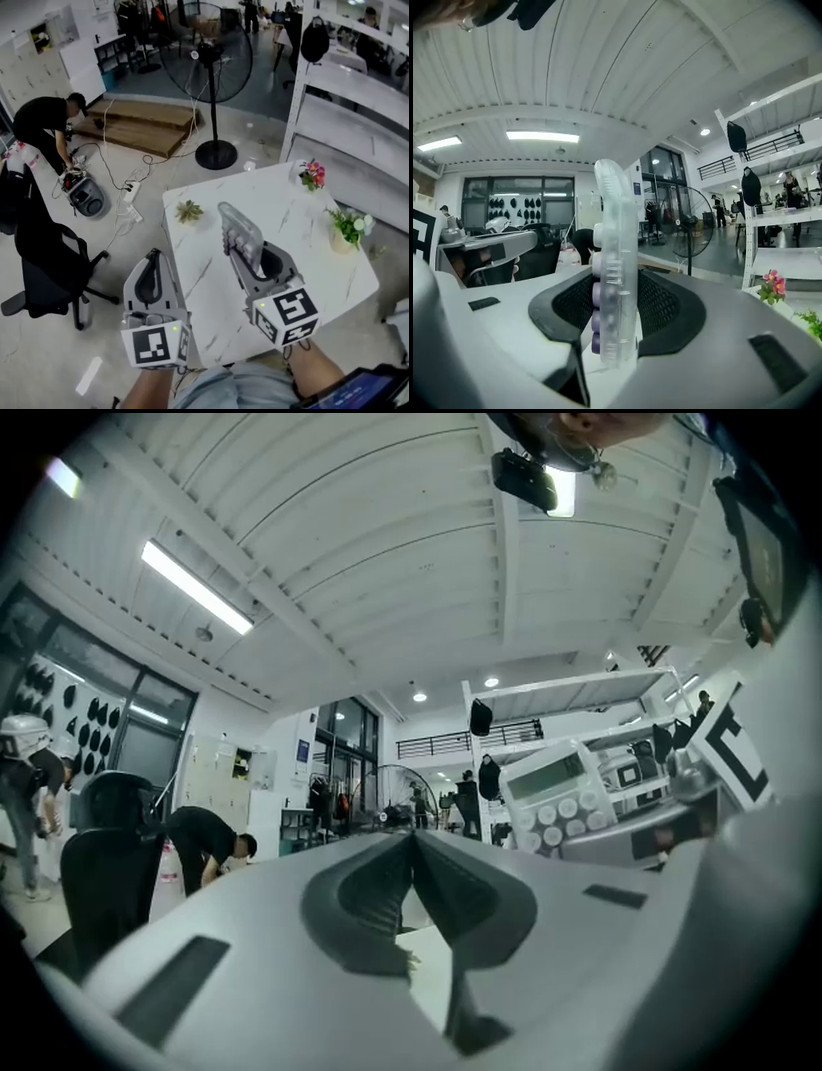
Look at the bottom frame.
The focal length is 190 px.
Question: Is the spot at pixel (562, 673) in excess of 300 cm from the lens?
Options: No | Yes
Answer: Yes

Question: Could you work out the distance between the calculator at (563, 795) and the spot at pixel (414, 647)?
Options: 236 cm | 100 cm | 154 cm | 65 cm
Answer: 236 cm

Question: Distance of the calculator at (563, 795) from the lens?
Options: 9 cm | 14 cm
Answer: 14 cm

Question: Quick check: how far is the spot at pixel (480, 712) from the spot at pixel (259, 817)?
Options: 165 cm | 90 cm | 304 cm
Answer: 304 cm

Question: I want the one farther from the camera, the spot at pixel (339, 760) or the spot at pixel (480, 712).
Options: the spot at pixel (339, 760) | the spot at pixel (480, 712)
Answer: the spot at pixel (339, 760)

